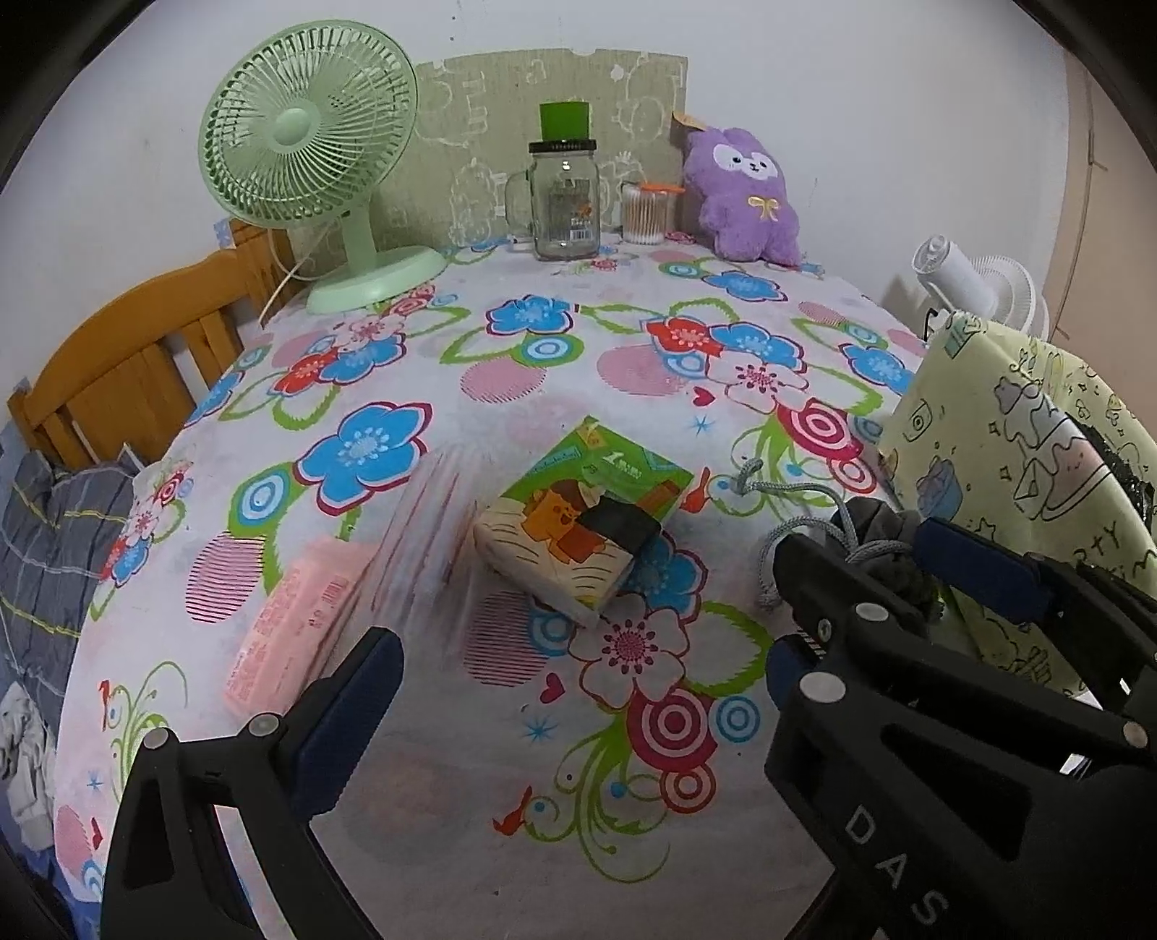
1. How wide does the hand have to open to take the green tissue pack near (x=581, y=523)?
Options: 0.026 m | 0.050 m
0.050 m
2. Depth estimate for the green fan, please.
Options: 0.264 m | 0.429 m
0.264 m
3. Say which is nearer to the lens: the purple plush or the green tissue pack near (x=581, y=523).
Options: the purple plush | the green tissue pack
the green tissue pack
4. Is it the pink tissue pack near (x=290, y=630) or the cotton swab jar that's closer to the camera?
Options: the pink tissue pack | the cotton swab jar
the pink tissue pack
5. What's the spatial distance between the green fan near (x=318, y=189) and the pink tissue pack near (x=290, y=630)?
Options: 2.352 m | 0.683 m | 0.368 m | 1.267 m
0.368 m
